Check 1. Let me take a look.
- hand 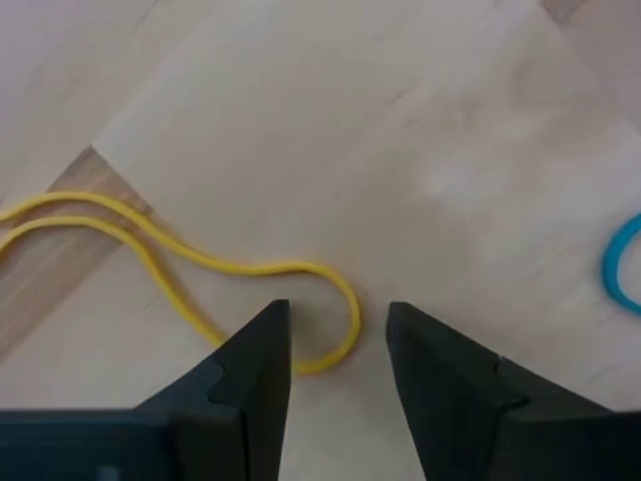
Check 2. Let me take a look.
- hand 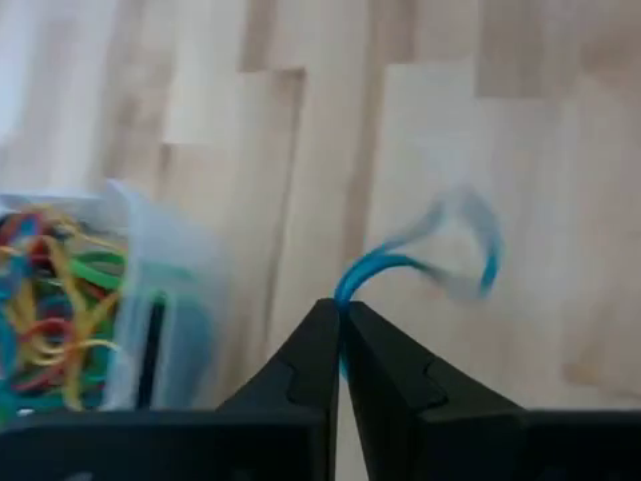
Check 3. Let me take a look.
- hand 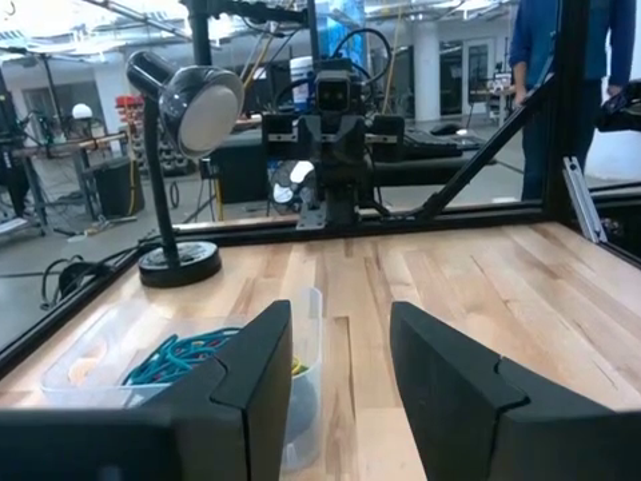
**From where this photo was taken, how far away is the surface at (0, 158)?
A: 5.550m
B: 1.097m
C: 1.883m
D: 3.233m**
D

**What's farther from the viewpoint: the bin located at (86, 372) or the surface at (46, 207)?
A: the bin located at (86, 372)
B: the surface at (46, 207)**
B

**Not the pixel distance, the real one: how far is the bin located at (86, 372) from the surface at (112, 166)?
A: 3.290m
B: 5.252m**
A

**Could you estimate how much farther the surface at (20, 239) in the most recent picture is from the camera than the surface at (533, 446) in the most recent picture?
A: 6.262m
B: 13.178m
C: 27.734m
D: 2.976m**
D

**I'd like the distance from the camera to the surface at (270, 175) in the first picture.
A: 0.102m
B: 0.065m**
A

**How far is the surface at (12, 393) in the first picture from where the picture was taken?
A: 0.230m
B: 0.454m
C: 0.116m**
C

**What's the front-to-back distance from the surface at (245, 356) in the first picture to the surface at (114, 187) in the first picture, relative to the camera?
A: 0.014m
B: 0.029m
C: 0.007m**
B

